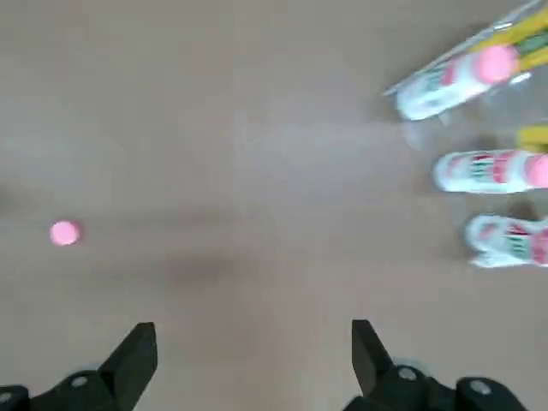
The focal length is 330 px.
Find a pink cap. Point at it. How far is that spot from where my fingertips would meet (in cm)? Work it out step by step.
Where the fingertips would meet: at (257, 323), depth ≈ 15.6 cm
Pink cap: at (65, 232), depth ≈ 54.5 cm
Ahead = object depth - fingertip depth = 54.5 - 15.6 = 38.9 cm
Right of the fingertips ≈ -33.9 cm
Down from the fingertips ≈ -1.2 cm
Total distance = √(ahead² + right² + down²) = √(38.9² + (-33.9)² + (-1.2)²) = 51.6 cm
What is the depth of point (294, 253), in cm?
57.6
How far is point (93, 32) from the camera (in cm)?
52.2
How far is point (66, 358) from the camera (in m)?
0.57
